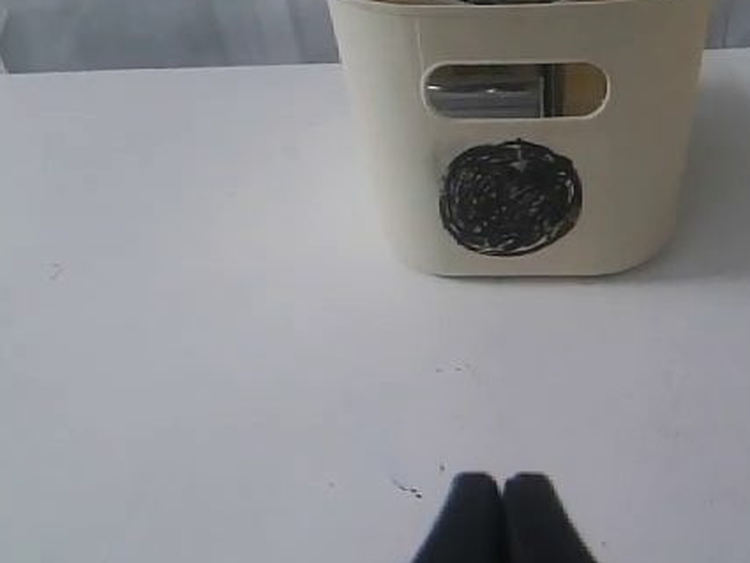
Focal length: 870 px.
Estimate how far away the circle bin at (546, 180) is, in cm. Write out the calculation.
True span ≈ 15.6 cm
Edges: (352, 98), (694, 98)
Span in the image = 694 - 352 = 342 px
Depth = focal length * true span / span in the image = 870 * 15.6 / 342 = 39.7 cm
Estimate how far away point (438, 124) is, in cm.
38.4
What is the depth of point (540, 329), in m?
0.410
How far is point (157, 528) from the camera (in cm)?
31.8
